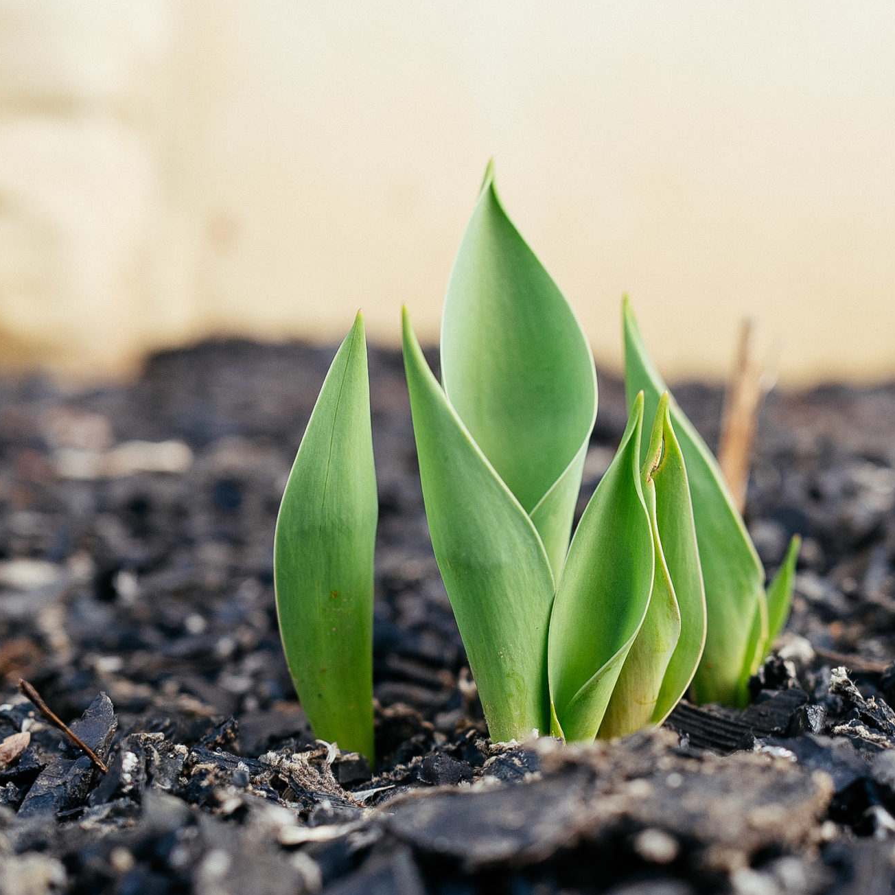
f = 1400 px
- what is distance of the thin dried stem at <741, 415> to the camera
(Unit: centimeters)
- The depth is 30.3 centimeters.
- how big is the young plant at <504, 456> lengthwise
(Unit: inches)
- It comes to about 3.5 inches.
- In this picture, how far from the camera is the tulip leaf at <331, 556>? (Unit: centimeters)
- Roughly 22.0 centimeters from the viewpoint.
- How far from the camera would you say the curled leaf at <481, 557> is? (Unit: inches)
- Around 8.2 inches.
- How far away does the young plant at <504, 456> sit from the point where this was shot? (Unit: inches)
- Around 8.8 inches.
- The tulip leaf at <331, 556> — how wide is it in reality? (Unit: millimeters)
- Around 15 millimeters across.
